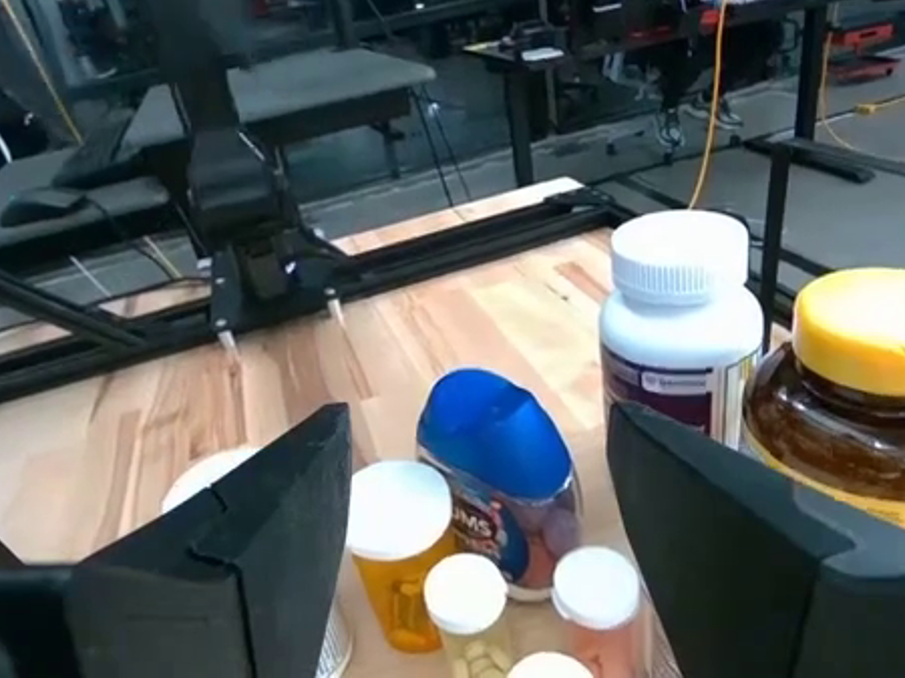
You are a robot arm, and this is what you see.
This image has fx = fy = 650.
hand-cam up/down offset from the tool axis to the blue-capped bottle at (489, 439) (centimetres): down: 6.6
forward fingertip travel left to the white cap at (682, 256) (centimetres): 13.4
the white bottle at (682, 322) depth along approach from fingertips (centimetres): 13.1
the white bottle at (682, 322) horizontal offset from tool tip (centimetres): right: 8.4
fingertips → the yellow cap at (891, 326) (centimetres): 12.7
